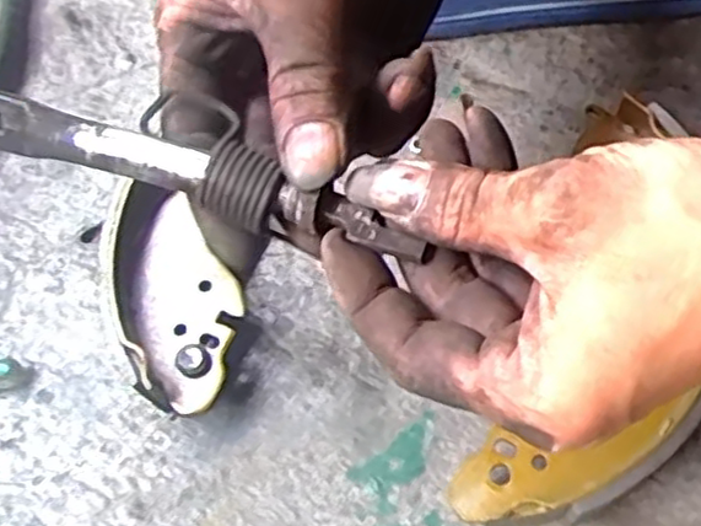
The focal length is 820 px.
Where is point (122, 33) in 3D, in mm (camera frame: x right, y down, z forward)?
(-128, -129, 482)

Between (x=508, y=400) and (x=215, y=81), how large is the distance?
14.3 centimetres

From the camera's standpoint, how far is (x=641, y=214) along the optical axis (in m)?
0.19

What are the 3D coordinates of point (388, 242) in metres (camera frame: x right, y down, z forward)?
(0.011, -0.006, 0.238)

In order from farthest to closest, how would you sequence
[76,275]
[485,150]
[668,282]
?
[76,275]
[485,150]
[668,282]

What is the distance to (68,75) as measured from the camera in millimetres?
475

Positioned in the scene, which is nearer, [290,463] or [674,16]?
[290,463]

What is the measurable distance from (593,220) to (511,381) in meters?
0.04

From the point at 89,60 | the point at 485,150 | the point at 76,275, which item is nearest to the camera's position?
the point at 485,150

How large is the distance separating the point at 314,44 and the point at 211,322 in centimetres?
17.1

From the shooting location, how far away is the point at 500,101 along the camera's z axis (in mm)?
436

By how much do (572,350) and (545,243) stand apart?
0.089 ft

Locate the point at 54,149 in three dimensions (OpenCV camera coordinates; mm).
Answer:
(-89, -34, 262)

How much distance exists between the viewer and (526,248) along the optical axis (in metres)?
0.21

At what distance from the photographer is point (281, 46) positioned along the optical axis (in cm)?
24.2

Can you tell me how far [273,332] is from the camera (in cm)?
39.4

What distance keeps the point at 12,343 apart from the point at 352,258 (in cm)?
23.4

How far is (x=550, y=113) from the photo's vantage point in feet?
1.41

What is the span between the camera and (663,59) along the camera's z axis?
1.443ft

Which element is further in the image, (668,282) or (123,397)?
(123,397)

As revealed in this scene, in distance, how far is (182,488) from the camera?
14.42 inches

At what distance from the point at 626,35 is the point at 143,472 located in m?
0.34

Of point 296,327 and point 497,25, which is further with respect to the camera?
point 497,25
